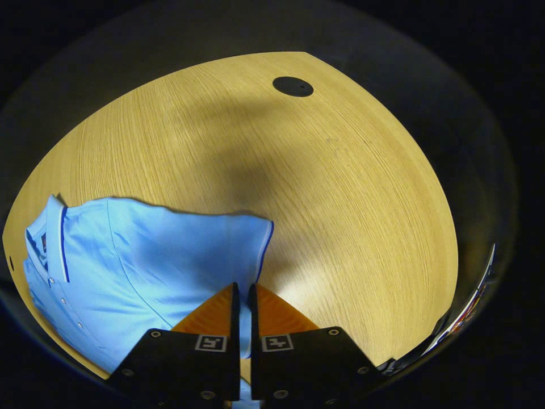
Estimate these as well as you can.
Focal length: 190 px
For this photo, is the spot at pixel (273, 167) or the spot at pixel (195, 240) closer to the camera? The spot at pixel (195, 240), I think.
Report the depth value at the spot at pixel (129, 221). Somewhere near 12.5 centimeters.
Work out how far the sleeve seen at (217, 244) is from the shirt seen at (143, 256). About 6.8 centimeters, straight-line.
